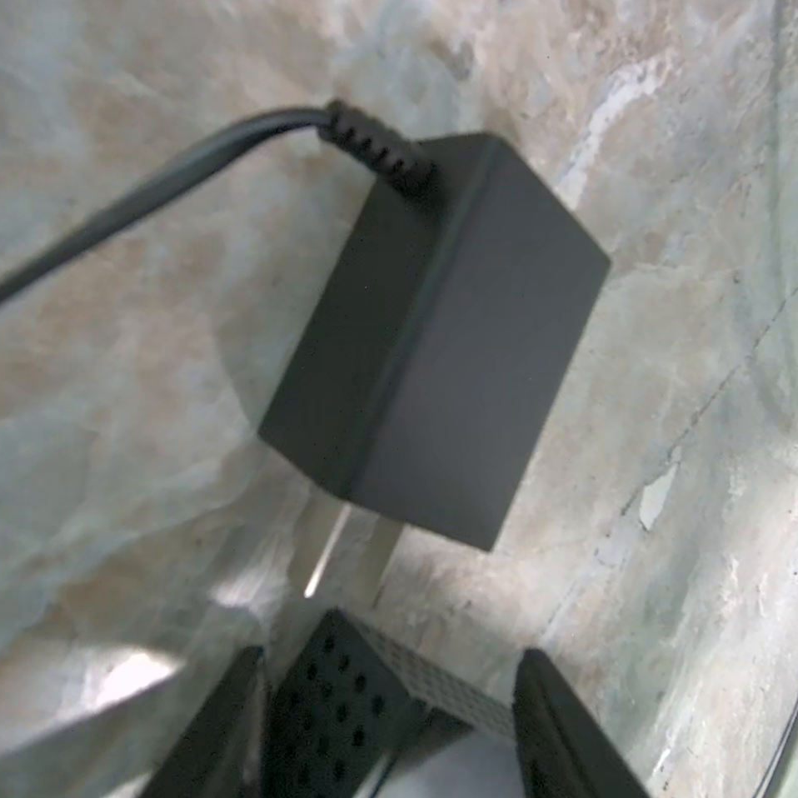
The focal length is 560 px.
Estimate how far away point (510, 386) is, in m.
0.083
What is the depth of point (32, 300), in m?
0.068
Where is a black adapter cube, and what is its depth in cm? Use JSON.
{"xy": [413, 399], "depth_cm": 7.3}
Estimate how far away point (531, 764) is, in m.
0.087
